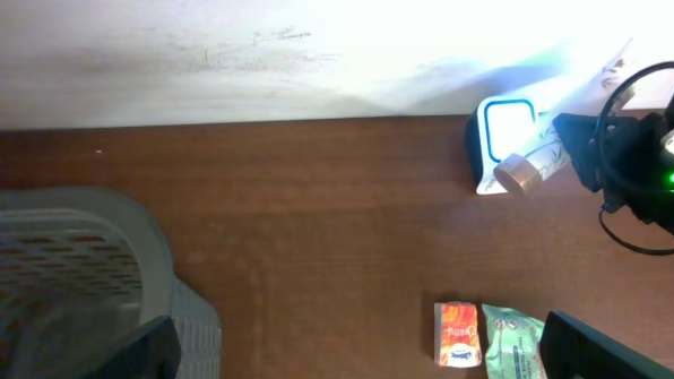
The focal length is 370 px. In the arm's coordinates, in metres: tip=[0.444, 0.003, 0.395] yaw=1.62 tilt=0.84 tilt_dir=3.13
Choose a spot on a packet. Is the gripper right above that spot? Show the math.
Packet: at (458, 354)
Going straight down, the gripper lands at: (341, 346)
Gap right in the image ≈ 0.146 m
Gap up in the image ≈ -0.008 m
Image right, in the arm's axes = (cos(yaw), sin(yaw)) = (cos(1.62), sin(1.62)) = (-0.049, 0.999)
Image up, in the arm's axes = (-sin(yaw), cos(yaw)) = (-0.999, -0.049)
Move = gap right × image right + gap up × image up = 0.146 × (-0.049, 0.999) + (-0.008) × (-0.999, -0.049) = (0.001, 0.146) m
Goal = tip + move = (0.444, 0.003) + (0.001, 0.146) = (0.445, 0.149) m
Length of the move = √(0.001² + 0.146²) = 0.146 m
Lined up (within 0.02 m)? 0.146 ≥ 0.02, so no
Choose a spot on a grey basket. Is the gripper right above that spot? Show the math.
Grey basket: at (88, 283)
Going straight down, the gripper lands at: (341, 346)
Gap right in the image ≈ -0.281 m
Gap up in the image ≈ 0.061 m
Image right, in the arm's axes = (cos(yaw), sin(yaw)) = (cos(1.62), sin(1.62)) = (-0.049, 0.999)
Image up, in the arm's axes = (-sin(yaw), cos(yaw)) = (-0.999, -0.049)
Move = gap right × image right + gap up × image up = -0.281 × (-0.049, 0.999) + 0.061 × (-0.999, -0.049) = (-0.047, -0.284) m
Goal = tip + move = (0.444, 0.003) + (-0.047, -0.284) = (0.397, -0.281) m
Length of the move = √((-0.047)² + (-0.284)²) = 0.288 m
Lined up (within 0.02 m)? 0.288 ≥ 0.02, so no
